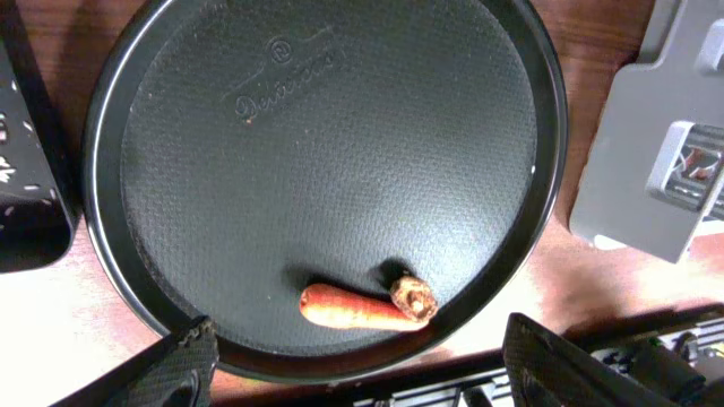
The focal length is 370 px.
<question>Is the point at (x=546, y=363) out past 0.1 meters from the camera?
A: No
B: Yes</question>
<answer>A</answer>
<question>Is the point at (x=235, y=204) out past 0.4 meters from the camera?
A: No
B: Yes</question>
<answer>A</answer>
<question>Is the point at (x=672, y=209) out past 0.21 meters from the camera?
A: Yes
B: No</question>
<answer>A</answer>
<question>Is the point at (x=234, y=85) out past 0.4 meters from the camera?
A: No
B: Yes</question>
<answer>A</answer>
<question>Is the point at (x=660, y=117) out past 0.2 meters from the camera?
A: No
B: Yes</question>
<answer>B</answer>
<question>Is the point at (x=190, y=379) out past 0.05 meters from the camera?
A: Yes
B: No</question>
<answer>A</answer>
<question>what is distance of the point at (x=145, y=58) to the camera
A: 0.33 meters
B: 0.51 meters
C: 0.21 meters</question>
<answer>C</answer>
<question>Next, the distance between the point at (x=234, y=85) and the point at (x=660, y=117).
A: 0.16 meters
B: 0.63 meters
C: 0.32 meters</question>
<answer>C</answer>
